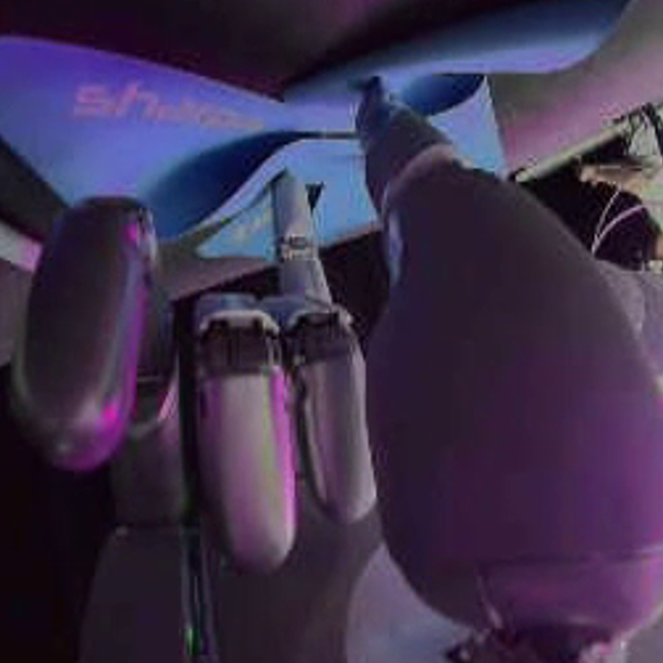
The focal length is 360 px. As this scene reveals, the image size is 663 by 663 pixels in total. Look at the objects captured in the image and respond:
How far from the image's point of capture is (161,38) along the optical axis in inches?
2.29

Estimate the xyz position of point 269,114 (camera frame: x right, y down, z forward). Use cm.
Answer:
(-2.0, -5.3, 10.1)

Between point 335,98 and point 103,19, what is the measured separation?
74 mm

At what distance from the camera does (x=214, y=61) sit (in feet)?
0.234

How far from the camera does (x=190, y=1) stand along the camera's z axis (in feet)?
0.173

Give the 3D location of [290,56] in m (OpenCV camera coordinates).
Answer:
(-0.012, -0.057, 0.081)

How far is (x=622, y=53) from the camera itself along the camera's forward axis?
0.155 metres

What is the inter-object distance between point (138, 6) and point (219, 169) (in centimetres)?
7.0

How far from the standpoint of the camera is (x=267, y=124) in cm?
10.6

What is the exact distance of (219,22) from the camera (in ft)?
0.200

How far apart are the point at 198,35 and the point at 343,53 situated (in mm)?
43

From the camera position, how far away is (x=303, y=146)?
0.420 ft

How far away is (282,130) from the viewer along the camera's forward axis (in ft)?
0.373

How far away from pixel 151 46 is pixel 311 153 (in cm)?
8.8

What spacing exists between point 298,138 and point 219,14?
2.54 inches

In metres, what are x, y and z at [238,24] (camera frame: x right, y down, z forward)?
(-0.022, -0.052, 0.064)

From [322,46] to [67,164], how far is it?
0.244 feet

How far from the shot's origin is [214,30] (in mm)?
62
